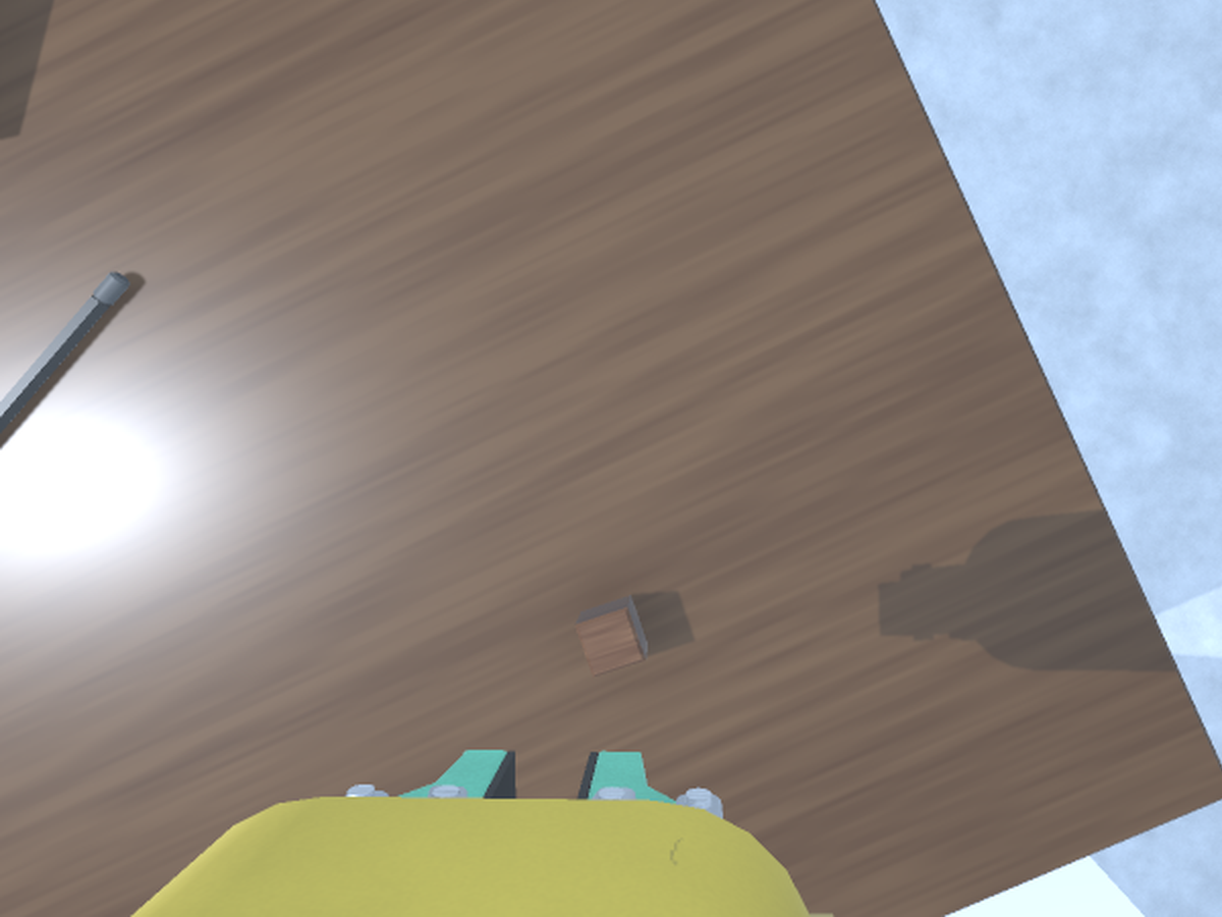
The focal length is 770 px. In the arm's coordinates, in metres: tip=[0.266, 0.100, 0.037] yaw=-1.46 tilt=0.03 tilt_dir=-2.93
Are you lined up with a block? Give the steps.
Block: at (612, 636)
Spot straight below the gripper: (600, 646)
Gap right in the picture ≈ 0.004 m
Gap up in the picture ≈ 0.004 m
Picture right, in the arm's axes = (cos(yaw), sin(yaw)) = (cos(-1.46), sin(-1.46)) = (0.111, -0.994)
Picture up, in the arm's axes = (-sin(yaw), cos(yaw)) = (0.994, 0.111)
Move = gap right × picture right + gap up × picture up = 0.004 × (0.111, -0.994) + 0.004 × (0.994, 0.111) = (0.004, -0.004) m
Goal = tip + move = (0.266, 0.100) + (0.004, -0.004) = (0.270, 0.096) m
Length of the move = √(0.004² + (-0.004)²) = 0.006 m
Lined up (within 0.02 m)? 0.006 < 0.02, so yes
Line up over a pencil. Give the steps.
Pencil: at (62, 347)
Spot straight below the gripper: (600, 646)
Gap right in the picture ≈ -0.191 m
Gap up in the picture ≈ 0.103 m
Picture right, in the arm's axes = (cos(yaw), sin(yaw)) = (cos(-1.46), sin(-1.46)) = (0.111, -0.994)
Picture up, in the arm's axes = (-sin(yaw), cos(yaw)) = (0.994, 0.111)
Move = gap right × picture right + gap up × picture up = -0.191 × (0.111, -0.994) + 0.103 × (0.994, 0.111) = (0.081, 0.201) m
Goal = tip + move = (0.266, 0.100) + (0.081, 0.201) = (0.347, 0.301) m
Length of the move = √(0.081² + 0.201²) = 0.217 m
Lined up before moving (within 0.02 m)? 0.217 ≥ 0.02, so no
